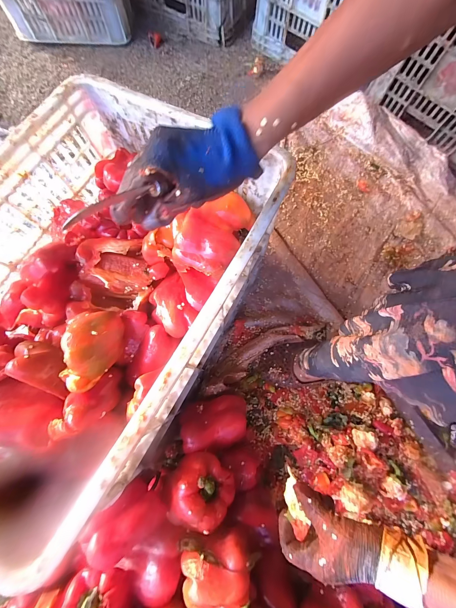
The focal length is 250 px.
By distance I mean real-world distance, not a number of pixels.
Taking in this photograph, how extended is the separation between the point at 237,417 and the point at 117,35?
3.714 ft

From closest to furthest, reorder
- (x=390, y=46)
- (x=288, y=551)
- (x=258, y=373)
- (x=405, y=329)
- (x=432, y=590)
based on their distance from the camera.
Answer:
(x=405, y=329) → (x=390, y=46) → (x=432, y=590) → (x=288, y=551) → (x=258, y=373)

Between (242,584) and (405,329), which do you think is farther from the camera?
(242,584)

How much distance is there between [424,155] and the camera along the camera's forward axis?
63.2cm

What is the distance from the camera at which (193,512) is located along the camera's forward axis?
1.096ft

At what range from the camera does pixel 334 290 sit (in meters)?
0.583

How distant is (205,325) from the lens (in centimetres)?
25.5

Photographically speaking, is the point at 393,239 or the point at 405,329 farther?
the point at 393,239

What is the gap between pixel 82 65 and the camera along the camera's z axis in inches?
29.53

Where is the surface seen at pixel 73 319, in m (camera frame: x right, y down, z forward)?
(-0.215, 0.021, 0.342)

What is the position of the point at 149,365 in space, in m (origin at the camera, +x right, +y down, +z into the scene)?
(-0.115, 0.089, 0.361)

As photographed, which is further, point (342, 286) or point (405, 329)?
point (342, 286)

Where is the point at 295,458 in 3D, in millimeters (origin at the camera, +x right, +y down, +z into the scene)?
(133, 302, 481)

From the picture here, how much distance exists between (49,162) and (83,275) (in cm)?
17.6

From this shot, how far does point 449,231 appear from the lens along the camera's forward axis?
62.0cm

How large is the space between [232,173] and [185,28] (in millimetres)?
955

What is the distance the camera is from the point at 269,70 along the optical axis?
758 mm

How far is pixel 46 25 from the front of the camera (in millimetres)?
733

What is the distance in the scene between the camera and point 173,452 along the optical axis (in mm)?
473

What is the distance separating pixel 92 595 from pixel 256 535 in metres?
0.230

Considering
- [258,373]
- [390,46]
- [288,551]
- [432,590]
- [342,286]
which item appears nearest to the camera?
[390,46]

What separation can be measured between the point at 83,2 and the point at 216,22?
365 mm

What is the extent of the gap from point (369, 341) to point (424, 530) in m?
0.558
